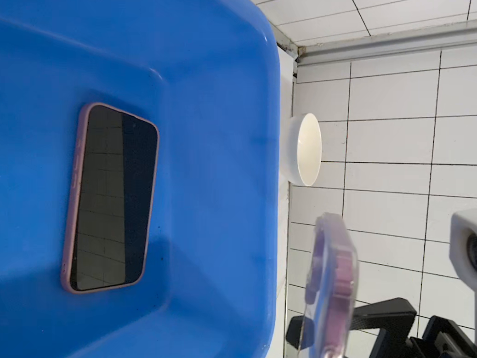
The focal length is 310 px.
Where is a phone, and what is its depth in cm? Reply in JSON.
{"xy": [118, 140], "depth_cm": 28.0}
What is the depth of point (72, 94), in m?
0.246
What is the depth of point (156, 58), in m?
0.280
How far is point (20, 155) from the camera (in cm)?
21.9
